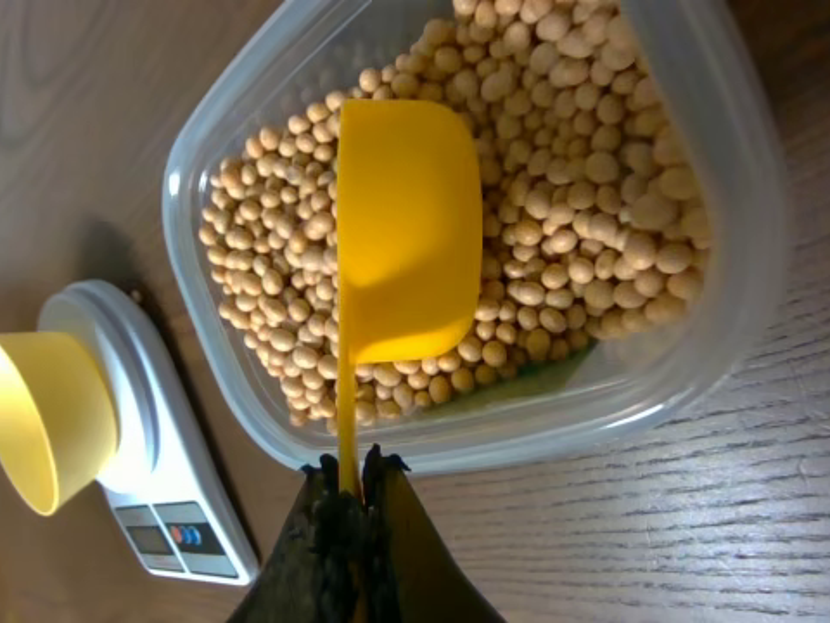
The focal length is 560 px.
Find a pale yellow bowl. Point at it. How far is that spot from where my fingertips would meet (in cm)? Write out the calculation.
Where the fingertips would meet: pixel (337, 514), depth ~ 9.5 cm
Pale yellow bowl: pixel (42, 395), depth ~ 30.9 cm
Ahead = object depth - fingertip depth = 30.9 - 9.5 = 21.4 cm
Right of the fingertips ~ -16.4 cm
Down from the fingertips ~ 1.3 cm
Total distance = sqrt(ahead**2 + right**2 + down**2) = sqrt(21.4**2 + (-16.4)**2 + 1.3**2) = 27.0 cm
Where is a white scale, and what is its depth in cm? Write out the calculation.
Pixel: (161, 483)
Edges: (77, 284), (203, 581)
Size in the image = sqrt((203 - 77)**2 + (581 - 284)**2) = 323 px
True size ~ 21.5 cm
Depth = focal length * true size / size in the image = 560 * 21.5 / 323 = 37.3 cm
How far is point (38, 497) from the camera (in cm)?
36.4
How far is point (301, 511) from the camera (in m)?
0.08
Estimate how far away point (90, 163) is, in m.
0.37
